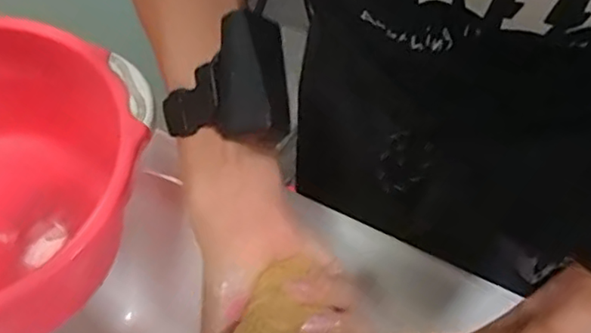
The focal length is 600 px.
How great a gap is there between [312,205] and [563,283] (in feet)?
0.769

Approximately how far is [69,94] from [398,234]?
35.3 cm

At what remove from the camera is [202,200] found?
358 millimetres

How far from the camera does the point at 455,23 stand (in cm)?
33.7

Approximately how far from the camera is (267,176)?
1.192 feet

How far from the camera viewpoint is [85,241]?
398 mm

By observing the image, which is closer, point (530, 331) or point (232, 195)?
point (530, 331)

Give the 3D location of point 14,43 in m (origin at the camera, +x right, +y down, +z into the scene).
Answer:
(-0.273, -0.117, 0.583)

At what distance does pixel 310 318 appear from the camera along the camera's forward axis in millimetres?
333

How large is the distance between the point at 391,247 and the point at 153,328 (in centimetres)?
23.3

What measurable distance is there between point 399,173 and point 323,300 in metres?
0.171

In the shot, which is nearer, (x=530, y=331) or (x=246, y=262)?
(x=530, y=331)

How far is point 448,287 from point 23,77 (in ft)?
1.456

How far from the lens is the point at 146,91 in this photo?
18.98 inches

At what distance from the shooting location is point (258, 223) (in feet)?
1.172

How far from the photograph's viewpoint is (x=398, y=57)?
14.38 inches

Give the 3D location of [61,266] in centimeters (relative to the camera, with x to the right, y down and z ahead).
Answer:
(-15.7, 6.7, 38.8)

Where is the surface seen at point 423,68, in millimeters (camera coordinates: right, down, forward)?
(73, -55, 363)

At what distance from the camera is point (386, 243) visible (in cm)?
51.1

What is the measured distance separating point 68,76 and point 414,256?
1.254ft
